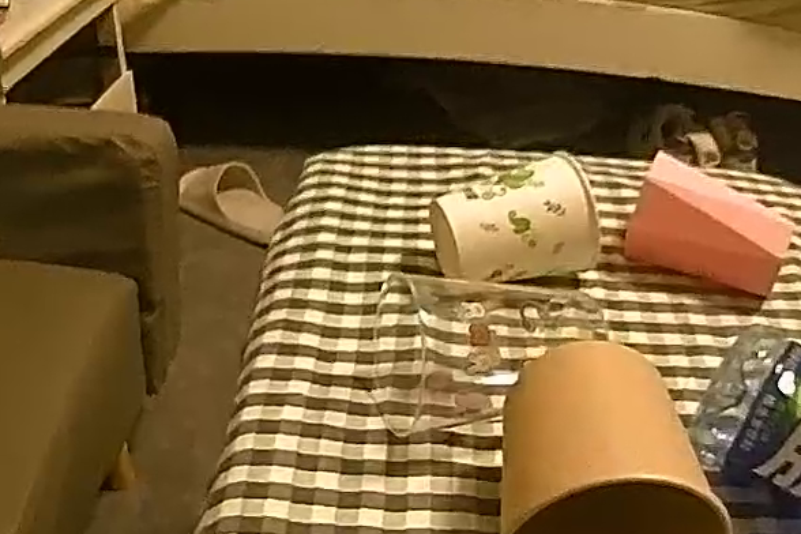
<question>Looking from the camera, where would a wedge on the brown paper cup at [613, 531] stop it from drifting sideways into the blue-labelled bottle at [779, 421], right or left?</question>
<answer>right</answer>
<question>If a scanner swept across the photo starting from its left edge, which would it reach first, the brown paper cup at [613, 531] or the blue-labelled bottle at [779, 421]?</question>
<answer>the brown paper cup</answer>
<question>If I pad the canvas so the white cup at [530, 218] ends up centred, which side needs the extra padding, left or right?</question>
<answer>right</answer>
